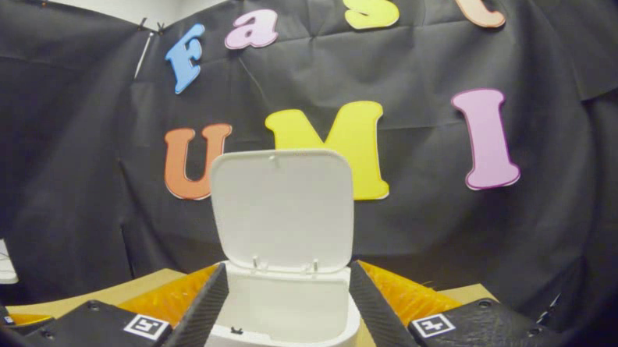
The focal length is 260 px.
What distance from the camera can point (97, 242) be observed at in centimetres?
73.9

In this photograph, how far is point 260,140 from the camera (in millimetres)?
745

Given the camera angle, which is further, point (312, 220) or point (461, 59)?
point (461, 59)

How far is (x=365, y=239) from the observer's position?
0.628 metres

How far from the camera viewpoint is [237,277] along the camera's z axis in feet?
1.107

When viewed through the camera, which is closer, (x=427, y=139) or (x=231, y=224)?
(x=231, y=224)

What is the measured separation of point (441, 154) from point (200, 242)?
2.714 ft

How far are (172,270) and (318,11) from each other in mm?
1266

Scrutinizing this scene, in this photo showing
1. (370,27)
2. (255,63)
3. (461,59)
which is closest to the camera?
(461,59)

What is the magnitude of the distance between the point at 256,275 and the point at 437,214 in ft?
1.559

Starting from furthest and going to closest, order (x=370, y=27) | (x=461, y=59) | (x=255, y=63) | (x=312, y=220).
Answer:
(x=255, y=63)
(x=370, y=27)
(x=461, y=59)
(x=312, y=220)

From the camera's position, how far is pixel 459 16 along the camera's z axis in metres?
0.519

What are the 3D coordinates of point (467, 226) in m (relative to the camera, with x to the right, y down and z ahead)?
(0.421, 0.165, 0.545)

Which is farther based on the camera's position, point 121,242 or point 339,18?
point 121,242

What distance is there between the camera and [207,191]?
31.34 inches

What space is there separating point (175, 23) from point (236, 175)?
1.256m

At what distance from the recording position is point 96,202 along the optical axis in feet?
2.488

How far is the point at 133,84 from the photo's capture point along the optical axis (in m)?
0.932

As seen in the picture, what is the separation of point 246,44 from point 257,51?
0.261ft

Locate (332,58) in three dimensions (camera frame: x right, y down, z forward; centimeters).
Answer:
(8.0, -39.8, 68.8)

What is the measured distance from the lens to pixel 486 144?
51.7cm

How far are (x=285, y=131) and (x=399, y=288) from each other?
654 millimetres

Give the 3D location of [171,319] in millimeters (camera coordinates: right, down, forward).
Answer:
(-55, 72, 75)
